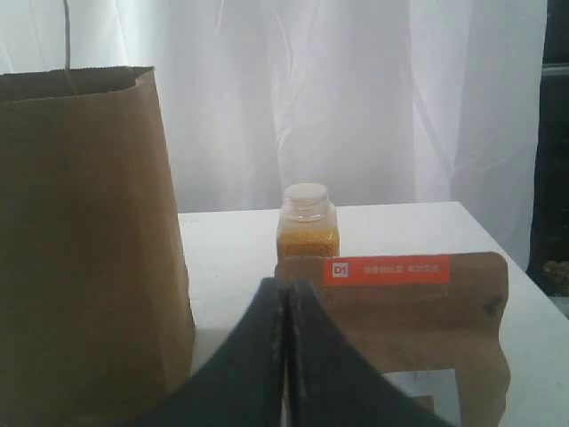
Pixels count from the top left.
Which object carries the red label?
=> The red label is on the brown item in front of the jar.
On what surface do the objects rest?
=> A white tabletop
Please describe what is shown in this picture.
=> A dark gripper points towards a white table holding brown packaging and a jar, with a translucent white curtain behind.
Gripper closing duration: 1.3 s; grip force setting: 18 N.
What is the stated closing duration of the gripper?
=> The stated closing duration of the gripper is 1.3 s.
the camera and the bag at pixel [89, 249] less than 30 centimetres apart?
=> Yes
